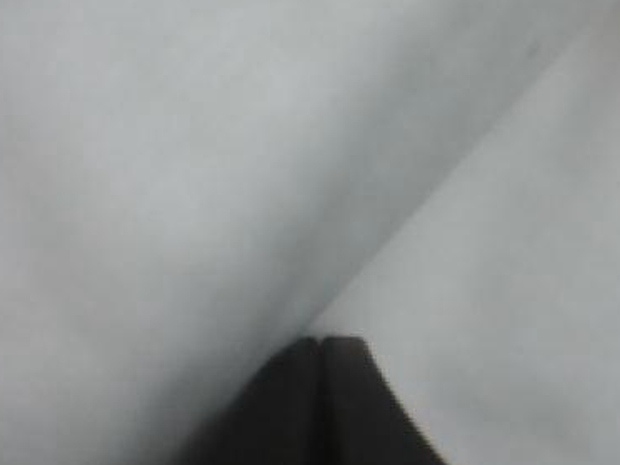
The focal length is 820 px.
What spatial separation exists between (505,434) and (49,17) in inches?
3.55

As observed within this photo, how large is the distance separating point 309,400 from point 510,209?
0.052 meters

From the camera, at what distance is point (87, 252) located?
10.0cm

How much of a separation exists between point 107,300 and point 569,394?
74 mm

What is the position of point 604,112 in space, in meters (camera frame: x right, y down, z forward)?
(0.048, -0.020, 0.133)

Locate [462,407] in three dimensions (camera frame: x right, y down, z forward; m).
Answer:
(0.023, 0.027, 0.129)

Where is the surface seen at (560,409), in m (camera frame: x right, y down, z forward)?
(0.039, 0.028, 0.132)

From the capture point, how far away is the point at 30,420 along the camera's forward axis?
10.1 centimetres

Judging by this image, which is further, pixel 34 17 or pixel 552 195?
pixel 552 195

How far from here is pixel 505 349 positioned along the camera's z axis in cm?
13.0

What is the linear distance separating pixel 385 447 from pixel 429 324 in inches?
1.67

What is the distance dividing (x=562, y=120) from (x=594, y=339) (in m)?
0.035

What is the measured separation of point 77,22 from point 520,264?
7.5cm

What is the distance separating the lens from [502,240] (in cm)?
13.1

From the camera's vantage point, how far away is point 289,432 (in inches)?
3.56

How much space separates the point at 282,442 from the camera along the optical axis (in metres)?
0.089

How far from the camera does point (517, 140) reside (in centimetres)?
13.2

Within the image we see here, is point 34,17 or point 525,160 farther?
point 525,160

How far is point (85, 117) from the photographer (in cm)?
10.0

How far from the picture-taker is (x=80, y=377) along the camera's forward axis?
0.331ft
